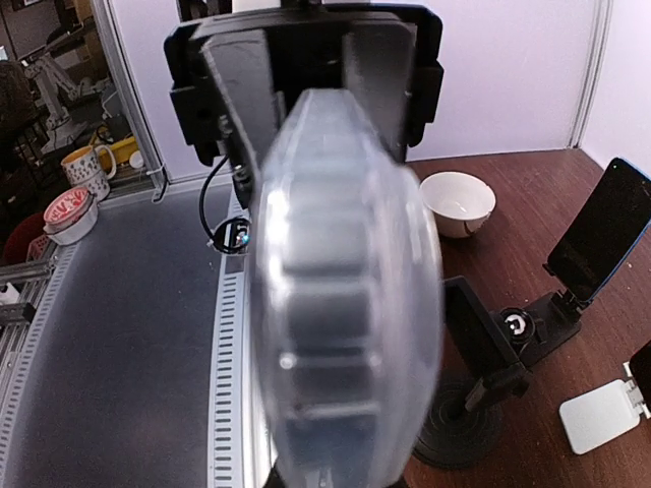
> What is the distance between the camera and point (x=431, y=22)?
0.10 m
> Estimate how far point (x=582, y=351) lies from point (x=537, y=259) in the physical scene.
0.16 m
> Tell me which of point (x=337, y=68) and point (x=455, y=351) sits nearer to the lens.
point (x=337, y=68)
